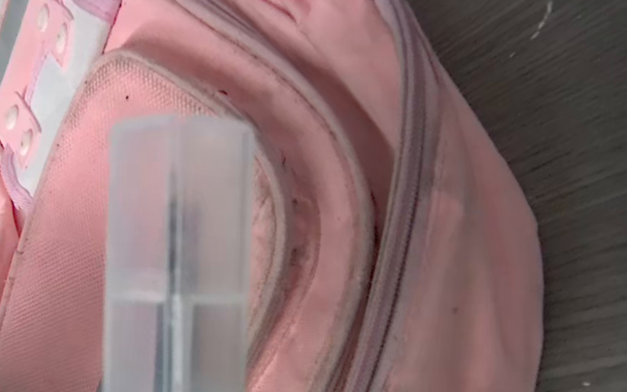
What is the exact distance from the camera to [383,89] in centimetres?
17.6

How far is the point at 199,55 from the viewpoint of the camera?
7.80 inches

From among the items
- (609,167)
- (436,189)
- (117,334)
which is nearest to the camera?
(117,334)

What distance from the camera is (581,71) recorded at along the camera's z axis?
0.21 m

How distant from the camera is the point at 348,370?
149mm

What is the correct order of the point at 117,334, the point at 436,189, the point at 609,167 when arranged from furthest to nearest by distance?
the point at 609,167 > the point at 436,189 > the point at 117,334

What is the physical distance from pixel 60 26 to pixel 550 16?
0.665 feet

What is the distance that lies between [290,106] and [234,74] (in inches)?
1.07

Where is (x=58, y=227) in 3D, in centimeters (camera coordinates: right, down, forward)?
(-11.6, 1.3, 23.0)

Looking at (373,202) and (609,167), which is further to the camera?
(609,167)

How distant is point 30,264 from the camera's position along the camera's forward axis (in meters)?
0.24

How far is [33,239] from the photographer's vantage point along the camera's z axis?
9.51 inches

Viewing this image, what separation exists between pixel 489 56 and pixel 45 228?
19.5 cm

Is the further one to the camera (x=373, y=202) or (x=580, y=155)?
(x=580, y=155)

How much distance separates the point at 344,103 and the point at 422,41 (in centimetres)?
2.7

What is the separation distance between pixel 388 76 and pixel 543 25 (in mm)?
71

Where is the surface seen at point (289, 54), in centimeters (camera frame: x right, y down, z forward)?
(-1.0, -4.4, 19.4)

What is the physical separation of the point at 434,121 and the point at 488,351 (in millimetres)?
62

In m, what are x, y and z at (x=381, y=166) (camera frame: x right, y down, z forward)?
(0.017, -0.007, 0.174)

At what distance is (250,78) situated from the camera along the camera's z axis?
0.609 feet

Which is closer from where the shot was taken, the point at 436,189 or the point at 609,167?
the point at 436,189

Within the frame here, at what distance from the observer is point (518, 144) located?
8.51 inches

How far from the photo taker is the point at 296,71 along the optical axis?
7.16 inches
